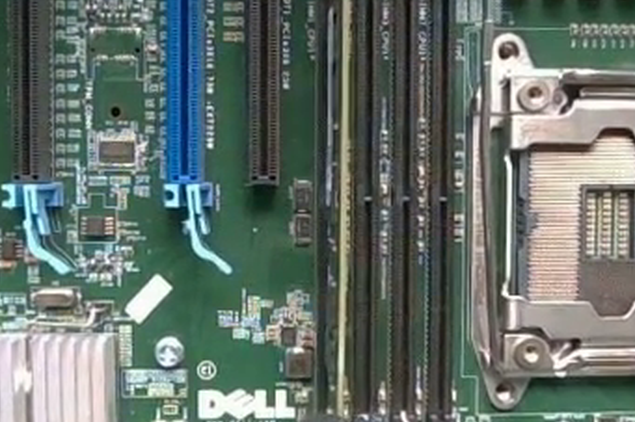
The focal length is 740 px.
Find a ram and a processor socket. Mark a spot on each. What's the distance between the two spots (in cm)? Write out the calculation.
Ram: pixel (349, 134), depth ≈ 19.8 cm
Processor socket: pixel (611, 216), depth ≈ 20.1 cm
Difference across the image ≈ 7.6 cm
Depth difference = 20.1 - 19.8 = 0.3 cm
Straight-line distance = √(difference across the image² + depth difference²) = √(7.6² + 0.3²) = 7.6 cm
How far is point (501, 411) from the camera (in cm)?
20.5
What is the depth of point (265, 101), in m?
0.196
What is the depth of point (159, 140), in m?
0.199
